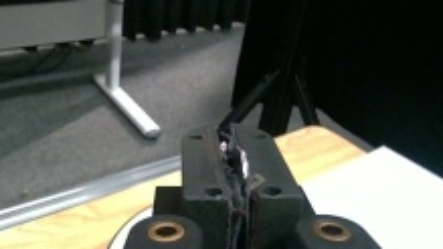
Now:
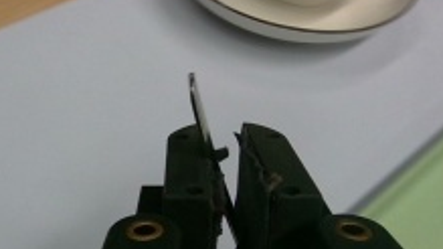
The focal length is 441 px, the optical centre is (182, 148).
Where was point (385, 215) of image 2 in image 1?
out of view
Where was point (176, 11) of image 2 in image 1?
out of view
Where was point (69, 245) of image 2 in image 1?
out of view
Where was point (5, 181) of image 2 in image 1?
out of view
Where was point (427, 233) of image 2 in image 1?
out of view
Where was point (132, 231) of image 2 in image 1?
on the gripper
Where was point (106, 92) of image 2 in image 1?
out of view
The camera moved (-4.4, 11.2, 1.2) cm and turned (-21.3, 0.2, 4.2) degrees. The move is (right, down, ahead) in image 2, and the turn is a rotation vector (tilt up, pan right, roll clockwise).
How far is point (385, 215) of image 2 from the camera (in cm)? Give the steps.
Same point in image 1: out of view, so can't triangulate
Depth by eye ≈ 22.6 cm
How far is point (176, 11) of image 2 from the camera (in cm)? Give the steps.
Same point in image 1: out of view, so can't triangulate
Depth by eye ≈ 31.1 cm
